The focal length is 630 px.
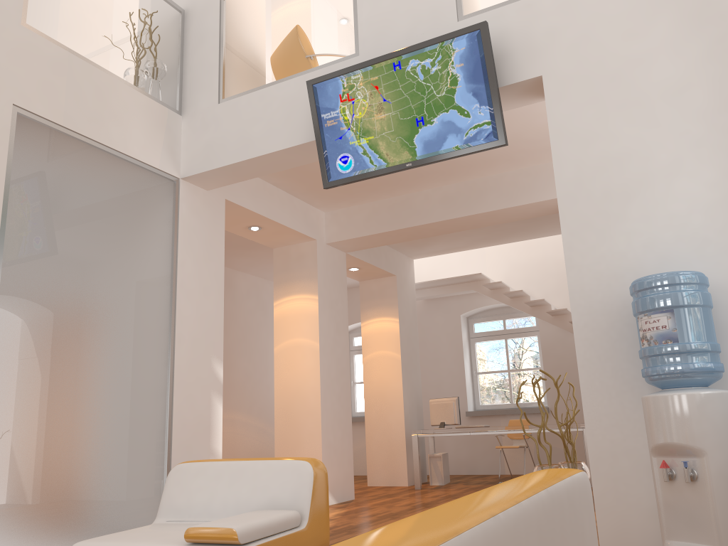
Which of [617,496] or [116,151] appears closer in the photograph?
[617,496]

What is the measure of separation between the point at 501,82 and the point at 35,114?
3.20m

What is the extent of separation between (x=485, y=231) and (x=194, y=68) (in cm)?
462

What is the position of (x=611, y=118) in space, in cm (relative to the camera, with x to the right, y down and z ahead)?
(152, -95, 386)

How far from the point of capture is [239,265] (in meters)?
10.0

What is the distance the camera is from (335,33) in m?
5.06

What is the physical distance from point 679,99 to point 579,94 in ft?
1.90

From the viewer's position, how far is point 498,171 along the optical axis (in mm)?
6715

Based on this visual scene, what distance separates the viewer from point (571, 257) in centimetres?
381

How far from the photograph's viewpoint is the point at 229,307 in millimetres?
10004

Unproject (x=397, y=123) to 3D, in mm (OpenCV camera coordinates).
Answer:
(237, -1049, 4418)

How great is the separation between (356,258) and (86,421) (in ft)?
15.0

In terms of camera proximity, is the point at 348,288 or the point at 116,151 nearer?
the point at 116,151

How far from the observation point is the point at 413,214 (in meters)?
7.16

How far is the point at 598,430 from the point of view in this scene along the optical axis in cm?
355

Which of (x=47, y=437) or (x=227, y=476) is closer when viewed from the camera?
(x=227, y=476)

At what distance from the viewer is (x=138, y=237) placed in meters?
5.03

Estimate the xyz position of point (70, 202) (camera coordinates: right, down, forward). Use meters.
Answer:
(-2.10, -0.50, 4.51)

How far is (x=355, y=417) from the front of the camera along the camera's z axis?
11307 mm

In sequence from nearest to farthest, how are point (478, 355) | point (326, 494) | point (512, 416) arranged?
point (326, 494)
point (512, 416)
point (478, 355)

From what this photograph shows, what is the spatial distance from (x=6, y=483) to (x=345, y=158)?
3.03 metres

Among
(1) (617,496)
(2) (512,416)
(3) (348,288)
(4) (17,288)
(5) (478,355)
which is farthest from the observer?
(5) (478,355)

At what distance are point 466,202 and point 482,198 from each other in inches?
7.0
